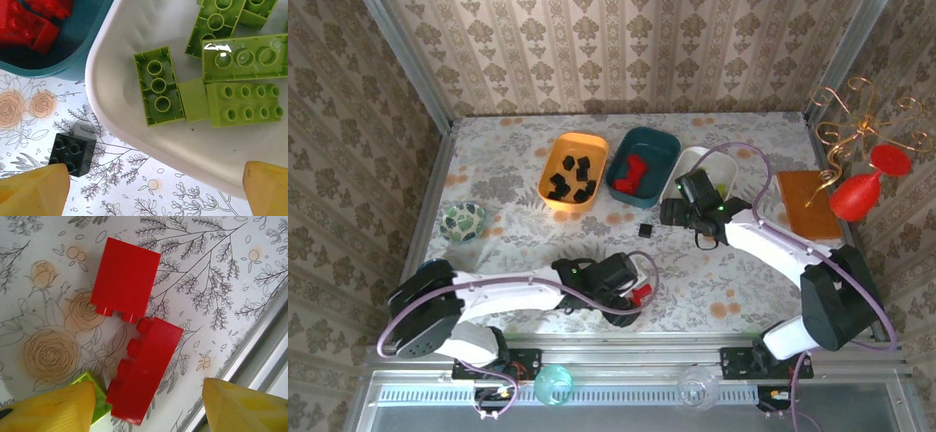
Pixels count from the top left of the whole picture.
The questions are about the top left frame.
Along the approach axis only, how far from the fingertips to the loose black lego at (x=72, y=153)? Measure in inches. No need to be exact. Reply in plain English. The remaining forward travel before the fingers are even with the loose black lego at (x=72, y=153) is 3 in.
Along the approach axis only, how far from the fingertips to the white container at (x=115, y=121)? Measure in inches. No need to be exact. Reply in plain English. The remaining forward travel before the fingers are even with the white container at (x=115, y=121) is 2 in.
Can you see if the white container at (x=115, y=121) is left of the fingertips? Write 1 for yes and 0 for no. 1
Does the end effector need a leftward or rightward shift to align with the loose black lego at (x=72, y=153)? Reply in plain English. The loose black lego at (x=72, y=153) lies to the gripper's left.
